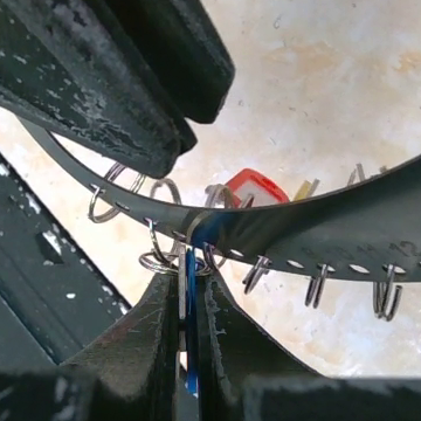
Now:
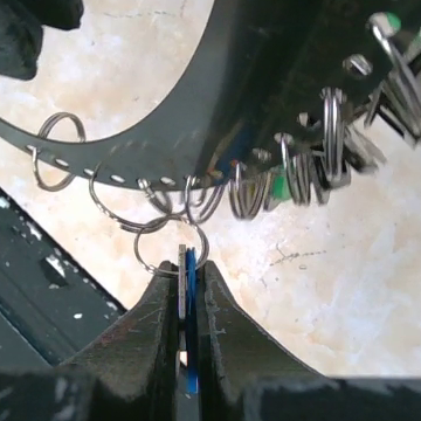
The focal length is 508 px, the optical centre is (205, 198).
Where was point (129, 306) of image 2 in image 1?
[127, 297]
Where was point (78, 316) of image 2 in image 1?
[71, 296]
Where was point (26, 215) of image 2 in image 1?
[26, 186]
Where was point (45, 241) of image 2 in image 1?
[43, 216]
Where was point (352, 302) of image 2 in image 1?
[354, 318]
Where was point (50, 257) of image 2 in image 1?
[48, 233]
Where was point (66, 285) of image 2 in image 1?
[61, 263]
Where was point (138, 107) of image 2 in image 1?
hidden
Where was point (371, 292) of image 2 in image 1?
[374, 312]
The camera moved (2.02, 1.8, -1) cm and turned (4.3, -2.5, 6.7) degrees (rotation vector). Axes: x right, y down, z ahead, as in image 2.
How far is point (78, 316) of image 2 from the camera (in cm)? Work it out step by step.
In image 1: (71, 296)
Lens distortion: small
Without the rotation = (71, 296) rotated by (-4.3, 2.5, -6.7) degrees = (107, 349)
Shift in y = 349 - 316 = 33 px
Pixels from centre = 349 - 198 = 151 px
Depth = (focal length · move down - pixels from centre · move ahead) / shift = (508 · 1.8 - 151 · (-1)) / 33 = (914.4 - (-151)) / 33 = 1065.4 / 33 = 32.3 cm
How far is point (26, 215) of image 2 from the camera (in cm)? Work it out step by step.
In image 1: (26, 186)
Lens distortion: small
Without the rotation = (26, 186) rotated by (-4.3, 2.5, -6.7) degrees = (52, 243)
Shift in y = 243 - 215 = 28 px
Pixels from centre = 243 - 198 = 45 px
Depth = (focal length · move down - pixels from centre · move ahead) / shift = (508 · 1.8 - 45 · (-1)) / 28 = (914.4 - (-45)) / 28 = 959.4 / 28 = 34.3 cm
